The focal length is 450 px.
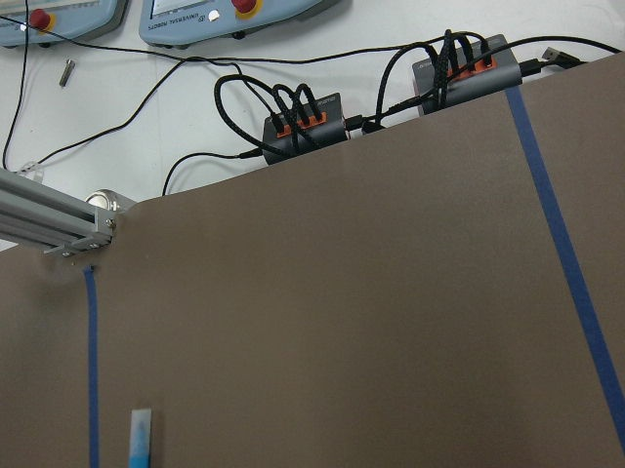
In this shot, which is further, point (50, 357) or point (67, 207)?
point (50, 357)

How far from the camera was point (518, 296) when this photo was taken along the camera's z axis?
30.9cm

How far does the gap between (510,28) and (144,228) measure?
1.398 feet

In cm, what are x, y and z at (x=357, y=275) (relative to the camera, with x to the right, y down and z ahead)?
(3.5, 3.4, 35.1)

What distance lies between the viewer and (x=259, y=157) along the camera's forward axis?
0.536 metres

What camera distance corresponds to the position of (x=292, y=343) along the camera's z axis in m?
0.355

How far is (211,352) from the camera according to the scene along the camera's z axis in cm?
37.6

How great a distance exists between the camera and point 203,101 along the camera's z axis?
1.924 feet

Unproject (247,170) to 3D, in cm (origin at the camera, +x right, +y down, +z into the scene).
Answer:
(-7.8, -7.4, 53.6)

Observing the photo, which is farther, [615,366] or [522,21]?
[522,21]

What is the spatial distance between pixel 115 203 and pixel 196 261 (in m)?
0.192

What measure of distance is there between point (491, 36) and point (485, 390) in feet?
1.161

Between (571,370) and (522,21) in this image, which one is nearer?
(571,370)

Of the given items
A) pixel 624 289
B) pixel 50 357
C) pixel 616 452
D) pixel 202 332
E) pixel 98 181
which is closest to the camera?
pixel 616 452

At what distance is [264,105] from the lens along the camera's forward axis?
55.1 centimetres

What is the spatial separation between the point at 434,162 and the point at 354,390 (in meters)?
0.184

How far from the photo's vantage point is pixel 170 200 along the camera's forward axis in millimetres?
425

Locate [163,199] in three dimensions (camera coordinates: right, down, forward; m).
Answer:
(-0.141, -0.031, 0.427)

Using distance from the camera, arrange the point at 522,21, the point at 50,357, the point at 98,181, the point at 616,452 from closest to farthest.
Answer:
the point at 616,452 → the point at 50,357 → the point at 522,21 → the point at 98,181

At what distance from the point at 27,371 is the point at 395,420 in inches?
13.93

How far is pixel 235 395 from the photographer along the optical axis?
0.359 metres

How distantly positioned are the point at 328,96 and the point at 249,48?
0.495ft

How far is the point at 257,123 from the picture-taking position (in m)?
0.548
